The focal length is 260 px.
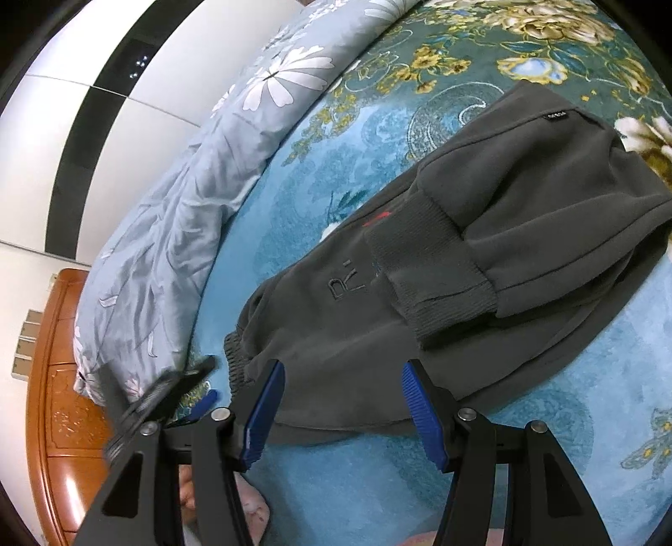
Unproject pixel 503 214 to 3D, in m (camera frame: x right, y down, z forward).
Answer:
(0.095, -0.047, 0.125)

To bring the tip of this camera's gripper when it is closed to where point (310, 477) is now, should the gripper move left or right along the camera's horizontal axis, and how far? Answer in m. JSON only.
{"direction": "left", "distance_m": 0.038}

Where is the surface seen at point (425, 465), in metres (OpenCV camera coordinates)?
(0.073, 0.146, 0.181)

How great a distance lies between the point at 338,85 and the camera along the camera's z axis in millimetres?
350

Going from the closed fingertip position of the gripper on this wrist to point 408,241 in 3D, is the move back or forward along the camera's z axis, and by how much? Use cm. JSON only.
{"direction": "forward", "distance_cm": 2.2}

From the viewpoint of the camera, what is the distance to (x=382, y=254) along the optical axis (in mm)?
160

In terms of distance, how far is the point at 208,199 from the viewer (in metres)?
0.438

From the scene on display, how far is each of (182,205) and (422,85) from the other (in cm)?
48.4

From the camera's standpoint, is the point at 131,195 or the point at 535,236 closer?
the point at 535,236

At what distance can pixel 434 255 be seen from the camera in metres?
0.148

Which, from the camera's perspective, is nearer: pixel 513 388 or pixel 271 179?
pixel 513 388

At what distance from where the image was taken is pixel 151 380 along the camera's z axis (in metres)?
0.541

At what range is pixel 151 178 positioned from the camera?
3.566ft

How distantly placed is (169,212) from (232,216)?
0.225 metres

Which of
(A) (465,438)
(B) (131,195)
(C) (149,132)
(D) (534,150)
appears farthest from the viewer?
(B) (131,195)

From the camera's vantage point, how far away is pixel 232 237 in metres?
0.474

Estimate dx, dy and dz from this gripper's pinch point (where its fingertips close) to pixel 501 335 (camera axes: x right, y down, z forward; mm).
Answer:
(105, -10, 18)

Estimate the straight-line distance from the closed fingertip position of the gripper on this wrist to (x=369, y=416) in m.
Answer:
0.100

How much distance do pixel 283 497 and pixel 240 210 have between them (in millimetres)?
510

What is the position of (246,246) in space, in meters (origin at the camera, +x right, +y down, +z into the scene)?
(-0.164, -0.085, 0.426)

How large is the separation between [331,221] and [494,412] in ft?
0.851

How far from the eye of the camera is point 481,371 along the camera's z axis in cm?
15.3

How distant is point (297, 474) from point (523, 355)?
289 mm

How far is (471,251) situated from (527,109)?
11.0 cm

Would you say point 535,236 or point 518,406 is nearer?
point 535,236

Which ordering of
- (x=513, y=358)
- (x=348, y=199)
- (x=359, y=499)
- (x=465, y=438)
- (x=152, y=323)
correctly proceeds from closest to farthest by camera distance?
1. (x=465, y=438)
2. (x=513, y=358)
3. (x=359, y=499)
4. (x=348, y=199)
5. (x=152, y=323)

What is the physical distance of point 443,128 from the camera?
0.217 metres
